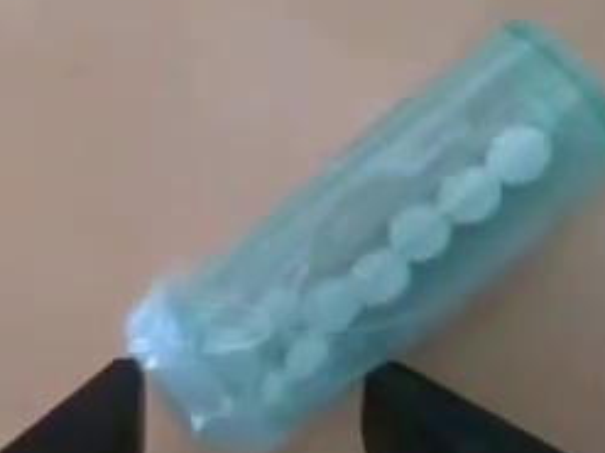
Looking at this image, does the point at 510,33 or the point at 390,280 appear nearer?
the point at 390,280

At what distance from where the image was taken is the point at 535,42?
0.351ft

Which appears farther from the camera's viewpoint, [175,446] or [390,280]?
[175,446]

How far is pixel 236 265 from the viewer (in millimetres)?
110

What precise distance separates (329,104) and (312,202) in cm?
2.6

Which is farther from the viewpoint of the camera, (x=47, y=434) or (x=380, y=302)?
(x=380, y=302)

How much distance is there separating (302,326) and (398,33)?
51mm

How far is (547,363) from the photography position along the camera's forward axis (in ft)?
0.38

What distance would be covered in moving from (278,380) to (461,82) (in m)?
0.04

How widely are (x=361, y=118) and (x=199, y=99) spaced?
27 mm

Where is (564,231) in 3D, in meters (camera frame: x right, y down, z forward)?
(0.036, 0.001, 0.117)

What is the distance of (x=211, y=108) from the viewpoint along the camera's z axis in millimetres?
132

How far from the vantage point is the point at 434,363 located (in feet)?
0.39

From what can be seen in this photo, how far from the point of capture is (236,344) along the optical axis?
10.1cm

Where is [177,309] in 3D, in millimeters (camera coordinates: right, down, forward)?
(-17, 12, 108)

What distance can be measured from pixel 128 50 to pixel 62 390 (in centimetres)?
6.0

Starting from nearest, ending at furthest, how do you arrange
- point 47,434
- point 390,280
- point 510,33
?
point 47,434 → point 390,280 → point 510,33

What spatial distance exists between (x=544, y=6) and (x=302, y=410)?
0.07m

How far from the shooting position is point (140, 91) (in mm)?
135

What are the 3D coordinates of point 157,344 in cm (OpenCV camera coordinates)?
(-2.0, 1.6, 10.8)

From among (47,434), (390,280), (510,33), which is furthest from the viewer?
(510,33)

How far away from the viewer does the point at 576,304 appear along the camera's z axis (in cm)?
11.6

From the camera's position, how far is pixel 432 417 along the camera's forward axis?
3.47 inches
